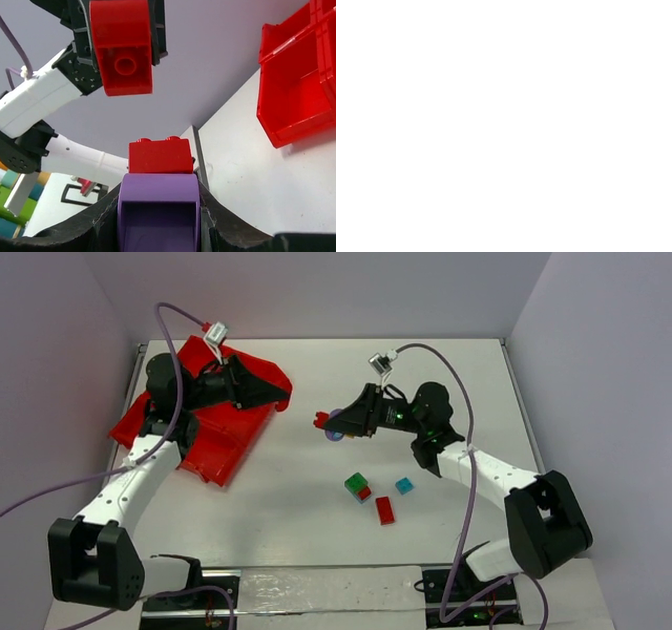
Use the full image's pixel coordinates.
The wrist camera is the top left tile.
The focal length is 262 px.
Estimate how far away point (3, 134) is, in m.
0.43
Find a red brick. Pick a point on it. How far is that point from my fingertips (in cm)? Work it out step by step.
Where the fingertips would meet: pixel (162, 184), depth ~ 14.9 cm
Red brick: pixel (121, 48), depth ~ 15.2 cm
Ahead = object depth - fingertip depth = 15.2 - 14.9 = 0.3 cm
Right of the fingertips ~ -2.4 cm
Down from the fingertips ~ -7.9 cm
Straight-line distance = sqrt(ahead**2 + right**2 + down**2) = sqrt(0.3**2 + (-2.4)**2 + (-7.9)**2) = 8.3 cm
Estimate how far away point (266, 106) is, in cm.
45.3
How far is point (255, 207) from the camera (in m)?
0.46
